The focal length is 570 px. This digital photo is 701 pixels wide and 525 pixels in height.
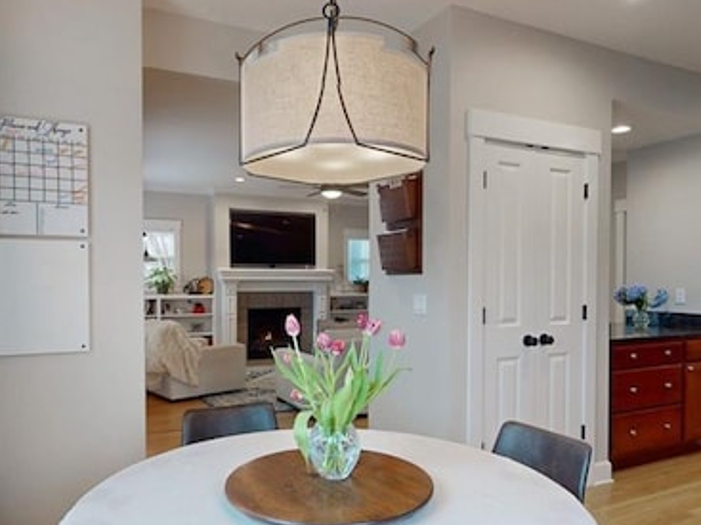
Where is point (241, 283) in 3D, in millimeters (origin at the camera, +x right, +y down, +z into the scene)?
(-1567, 312, 8118)

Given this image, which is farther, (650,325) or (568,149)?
(650,325)

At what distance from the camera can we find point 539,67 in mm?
3398

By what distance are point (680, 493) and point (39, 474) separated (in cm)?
348

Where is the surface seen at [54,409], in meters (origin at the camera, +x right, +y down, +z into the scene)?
(-1.32, 0.66, 2.46)

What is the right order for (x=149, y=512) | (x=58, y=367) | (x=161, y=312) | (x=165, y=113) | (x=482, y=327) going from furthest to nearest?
(x=161, y=312) → (x=165, y=113) → (x=482, y=327) → (x=58, y=367) → (x=149, y=512)

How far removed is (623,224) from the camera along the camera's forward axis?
5921 millimetres

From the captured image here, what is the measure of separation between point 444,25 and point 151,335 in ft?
13.1

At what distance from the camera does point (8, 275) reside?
2381mm

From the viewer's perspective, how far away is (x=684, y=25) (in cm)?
338

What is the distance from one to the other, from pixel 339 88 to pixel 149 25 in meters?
2.20

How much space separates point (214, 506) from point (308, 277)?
7326 millimetres

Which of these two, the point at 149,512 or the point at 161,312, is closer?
the point at 149,512

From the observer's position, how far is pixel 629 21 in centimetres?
332

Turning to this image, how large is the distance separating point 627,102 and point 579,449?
282 cm

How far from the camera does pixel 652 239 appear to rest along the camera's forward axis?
491cm

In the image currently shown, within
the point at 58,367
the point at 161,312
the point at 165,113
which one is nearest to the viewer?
the point at 58,367

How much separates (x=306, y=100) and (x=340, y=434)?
798mm

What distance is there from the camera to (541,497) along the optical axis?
1.35m

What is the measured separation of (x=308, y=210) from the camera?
8.71 m

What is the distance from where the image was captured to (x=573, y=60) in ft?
11.6

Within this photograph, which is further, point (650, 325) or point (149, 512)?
point (650, 325)

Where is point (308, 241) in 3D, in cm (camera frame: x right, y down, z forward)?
(-65, -30, 868)
